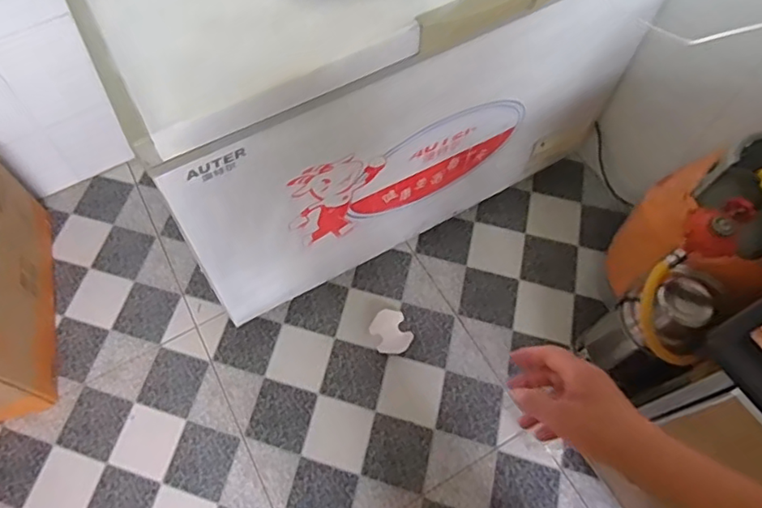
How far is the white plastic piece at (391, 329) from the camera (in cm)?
142.6
